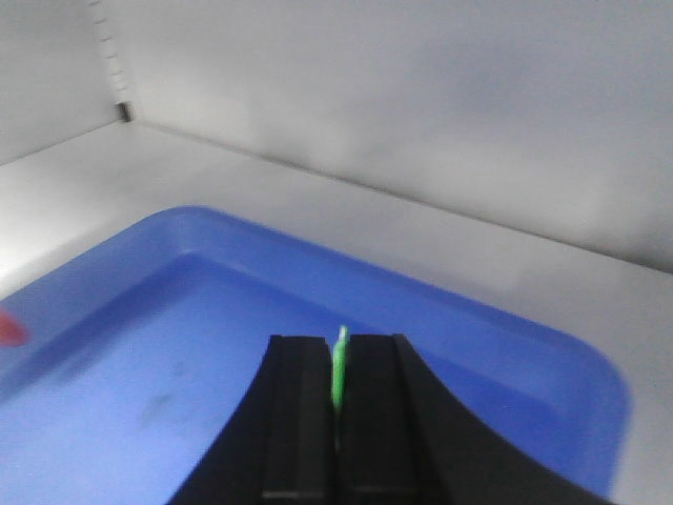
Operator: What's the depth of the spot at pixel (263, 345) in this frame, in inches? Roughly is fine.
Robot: 12 in.
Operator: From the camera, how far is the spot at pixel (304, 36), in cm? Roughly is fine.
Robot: 44 cm.
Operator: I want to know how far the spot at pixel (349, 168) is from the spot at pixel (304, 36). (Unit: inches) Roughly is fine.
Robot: 5 in.
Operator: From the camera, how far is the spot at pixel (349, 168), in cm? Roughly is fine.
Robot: 48 cm.
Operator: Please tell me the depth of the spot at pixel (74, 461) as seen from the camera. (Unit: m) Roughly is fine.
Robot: 0.25 m.
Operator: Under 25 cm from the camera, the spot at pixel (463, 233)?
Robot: No.
